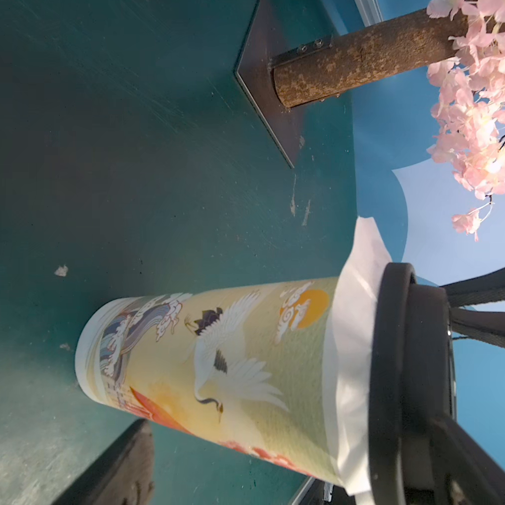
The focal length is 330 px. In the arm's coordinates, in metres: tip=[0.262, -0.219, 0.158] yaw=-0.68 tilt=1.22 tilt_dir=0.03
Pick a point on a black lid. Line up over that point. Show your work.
Black lid: at (395, 373)
Where the gripper would land: (12, 363)
Error right in the image: about 0.017 m
Error up in the image: about 0.007 m, ignoring height (the point only appears below the landing spot because of the viewpoint)
Image right, in the arm's axes = (cos(yaw), sin(yaw)) = (cos(-0.68), sin(-0.68)) = (0.778, -0.629)
Image up, in the arm's axes = (-sin(yaw), cos(yaw)) = (0.629, 0.778)
Move = error right * image right + error up * image up = 0.017 * (0.778, -0.629) + 0.007 * (0.629, 0.778) = (0.018, -0.005) m
Goal = tip + move = (0.262, -0.219) + (0.018, -0.005) = (0.280, -0.224) m
Distance to move = sqrt(0.018^2 + (-0.005)^2) = 0.019 m
Lined up before moving (within 0.02 m)? 0.019 < 0.02, so yes
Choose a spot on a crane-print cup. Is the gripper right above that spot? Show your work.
Crane-print cup: at (230, 362)
Where the gripper would land: (12, 363)
Error right in the image: about 0.022 m
Error up in the image: about 0.005 m
Image right, in the arm's axes = (cos(yaw), sin(yaw)) = (cos(-0.68), sin(-0.68)) = (0.778, -0.629)
Image up, in the arm's axes = (-sin(yaw), cos(yaw)) = (0.629, 0.778)
Move = error right * image right + error up * image up = 0.022 * (0.778, -0.629) + 0.005 * (0.629, 0.778) = (0.020, -0.010) m
Goal = tip + move = (0.262, -0.219) + (0.020, -0.010) = (0.282, -0.229) m
Distance to move = sqrt(0.020^2 + (-0.010)^2) = 0.022 m
Lined up (within 0.02 m)? 0.022 >= 0.02, so no
